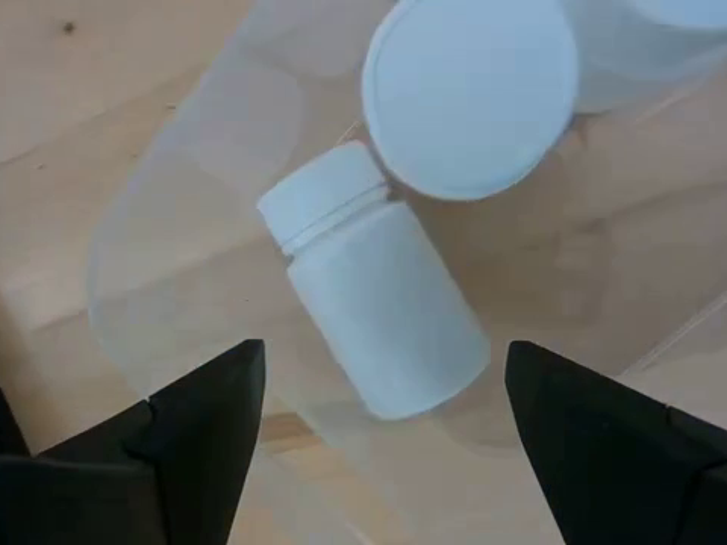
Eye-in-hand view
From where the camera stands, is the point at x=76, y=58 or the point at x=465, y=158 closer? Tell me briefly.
That would be the point at x=465, y=158.
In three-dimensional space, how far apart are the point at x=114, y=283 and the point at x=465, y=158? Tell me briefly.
Close to 15.0 centimeters.
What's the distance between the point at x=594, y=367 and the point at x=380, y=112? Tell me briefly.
About 11.8 centimeters, straight-line.
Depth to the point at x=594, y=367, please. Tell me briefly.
I'd say 16.7 centimeters.
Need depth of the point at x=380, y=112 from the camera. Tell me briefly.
I'd estimate 9.7 centimeters.
